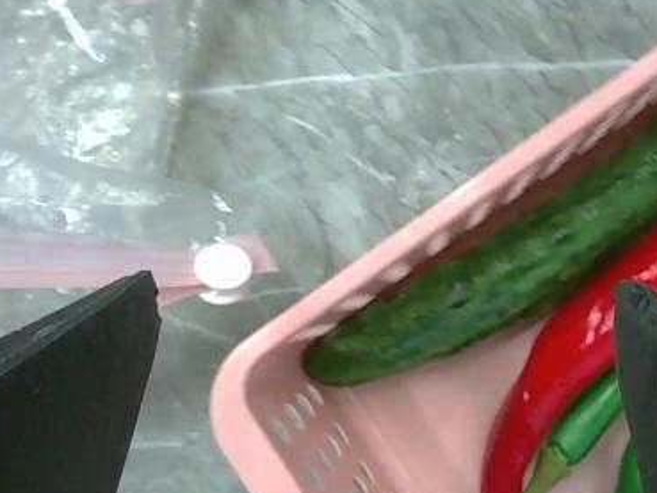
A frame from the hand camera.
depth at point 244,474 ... 19 cm
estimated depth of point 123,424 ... 14 cm
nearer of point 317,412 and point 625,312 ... Point 625,312
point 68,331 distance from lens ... 12 cm
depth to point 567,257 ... 24 cm
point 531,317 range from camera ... 27 cm
